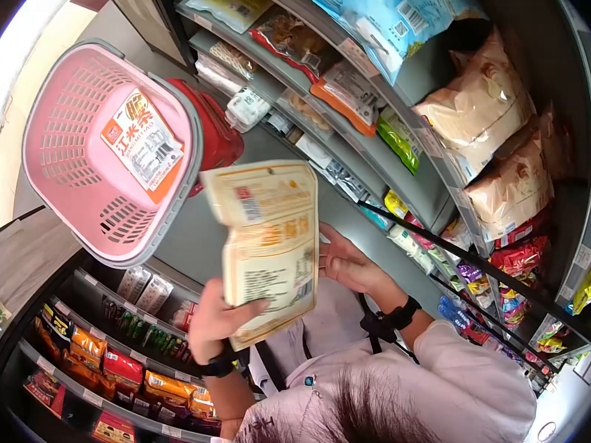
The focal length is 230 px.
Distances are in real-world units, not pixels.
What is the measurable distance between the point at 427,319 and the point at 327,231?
0.719ft

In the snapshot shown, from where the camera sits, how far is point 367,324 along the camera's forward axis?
34.6cm

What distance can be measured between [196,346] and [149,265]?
850mm

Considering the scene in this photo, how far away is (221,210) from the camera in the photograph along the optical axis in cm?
21.3

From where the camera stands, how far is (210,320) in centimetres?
23.6

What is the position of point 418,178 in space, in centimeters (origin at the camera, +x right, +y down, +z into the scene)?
(34.3, -12.0, 56.0)

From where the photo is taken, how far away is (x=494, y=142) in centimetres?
20.2

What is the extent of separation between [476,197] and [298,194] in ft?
0.98

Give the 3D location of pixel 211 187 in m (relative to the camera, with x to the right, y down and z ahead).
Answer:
(-0.082, -0.033, 0.210)

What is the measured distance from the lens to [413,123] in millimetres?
248

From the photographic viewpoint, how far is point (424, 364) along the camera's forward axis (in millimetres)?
225

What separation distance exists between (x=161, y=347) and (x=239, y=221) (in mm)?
870

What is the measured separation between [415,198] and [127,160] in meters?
0.78

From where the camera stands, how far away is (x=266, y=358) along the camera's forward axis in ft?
1.36

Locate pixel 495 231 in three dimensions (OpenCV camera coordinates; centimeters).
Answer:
(38.5, 2.2, 30.9)

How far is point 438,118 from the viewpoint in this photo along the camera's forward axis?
0.22 meters

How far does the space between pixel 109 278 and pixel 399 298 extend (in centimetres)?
119.7

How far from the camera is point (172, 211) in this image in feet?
0.98
